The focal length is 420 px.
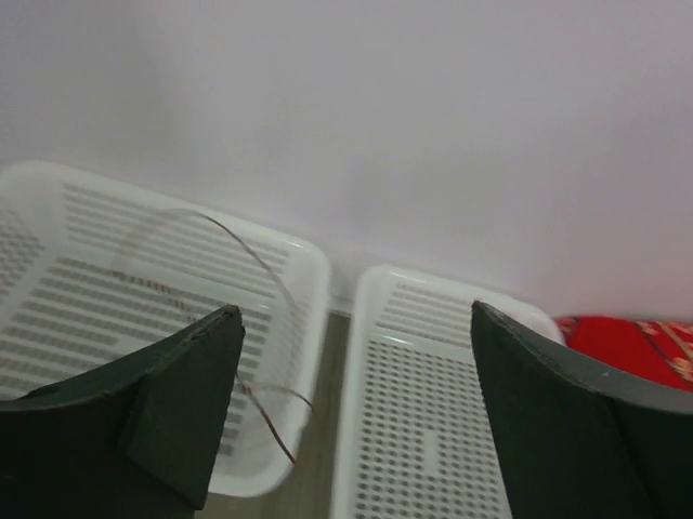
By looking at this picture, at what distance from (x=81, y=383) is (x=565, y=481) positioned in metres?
0.095

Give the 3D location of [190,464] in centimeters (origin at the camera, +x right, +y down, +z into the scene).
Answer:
(-4.0, 5.1, 10.4)

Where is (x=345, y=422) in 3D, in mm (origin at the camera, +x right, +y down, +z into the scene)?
(-5, 144, 374)

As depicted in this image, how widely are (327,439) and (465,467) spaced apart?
0.547ft

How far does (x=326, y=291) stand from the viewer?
45.7cm

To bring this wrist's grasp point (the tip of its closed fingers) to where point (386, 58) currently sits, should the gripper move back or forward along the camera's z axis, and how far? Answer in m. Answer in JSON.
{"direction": "forward", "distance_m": 0.189}

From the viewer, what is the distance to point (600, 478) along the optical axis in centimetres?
7.0

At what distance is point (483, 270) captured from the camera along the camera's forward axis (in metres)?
0.530

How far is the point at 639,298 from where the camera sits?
0.547 meters

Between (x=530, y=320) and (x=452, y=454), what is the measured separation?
0.191 metres

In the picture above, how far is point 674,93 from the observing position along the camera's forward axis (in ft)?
1.114

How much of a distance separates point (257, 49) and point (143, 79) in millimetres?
111

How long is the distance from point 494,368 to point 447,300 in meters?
0.408

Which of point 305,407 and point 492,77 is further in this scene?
point 305,407

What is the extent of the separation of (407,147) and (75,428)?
37.6 centimetres

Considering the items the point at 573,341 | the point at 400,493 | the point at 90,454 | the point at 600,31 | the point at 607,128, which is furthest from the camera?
the point at 573,341

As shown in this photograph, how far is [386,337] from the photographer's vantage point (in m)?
0.557

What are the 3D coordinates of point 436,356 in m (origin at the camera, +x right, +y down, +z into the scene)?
(0.114, 0.129, 0.567)

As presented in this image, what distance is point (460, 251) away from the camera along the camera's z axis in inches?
19.95

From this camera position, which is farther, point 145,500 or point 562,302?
point 562,302

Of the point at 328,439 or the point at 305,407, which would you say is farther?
the point at 328,439

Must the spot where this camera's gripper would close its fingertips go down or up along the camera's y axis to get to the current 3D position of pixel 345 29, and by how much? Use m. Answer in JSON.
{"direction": "up", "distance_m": 0.197}

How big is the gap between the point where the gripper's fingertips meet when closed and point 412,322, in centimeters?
41.1

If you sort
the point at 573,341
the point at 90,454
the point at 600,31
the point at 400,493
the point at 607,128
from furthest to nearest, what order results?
1. the point at 573,341
2. the point at 400,493
3. the point at 607,128
4. the point at 600,31
5. the point at 90,454

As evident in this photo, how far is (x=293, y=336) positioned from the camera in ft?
1.458

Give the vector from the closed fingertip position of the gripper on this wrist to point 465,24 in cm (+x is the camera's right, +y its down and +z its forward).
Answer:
(8.4, -19.6, 16.4)

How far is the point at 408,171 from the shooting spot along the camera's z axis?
1.388 feet
